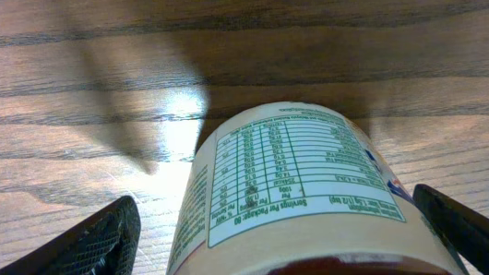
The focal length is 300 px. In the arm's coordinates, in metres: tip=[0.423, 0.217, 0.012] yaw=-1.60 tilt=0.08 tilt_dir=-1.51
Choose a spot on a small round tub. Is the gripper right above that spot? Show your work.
Small round tub: at (289, 173)
Going straight down, the gripper lands at: (263, 176)
Offset right in the picture: about 0.004 m
Offset up in the picture: about 0.028 m
Picture right, in the arm's axes = (cos(yaw), sin(yaw)) = (cos(-1.60), sin(-1.60)) = (-0.029, -1.000)
Picture up, in the arm's axes = (-sin(yaw), cos(yaw)) = (1.000, -0.029)
Move = offset right * picture right + offset up * picture up = 0.004 * (-0.029, -1.000) + 0.028 * (1.000, -0.029) = (0.028, -0.005) m
Goal = tip + move = (0.423, 0.217) + (0.028, -0.005) = (0.451, 0.212) m
Distance to move = sqrt(0.028^2 + (-0.005)^2) = 0.028 m
Lined up (within 0.02 m)? 0.028 >= 0.02, so no
